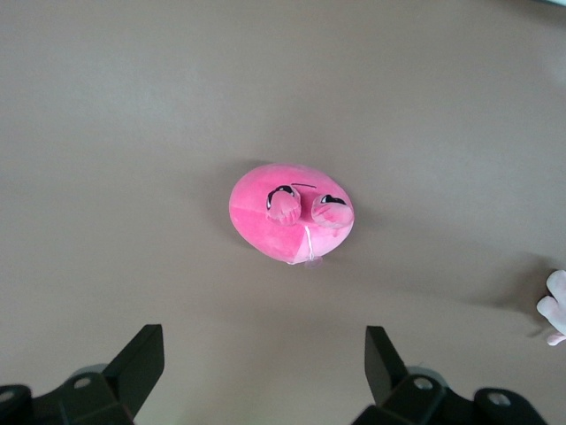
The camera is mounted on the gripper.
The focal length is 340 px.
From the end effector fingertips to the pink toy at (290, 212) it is 25.5 cm.
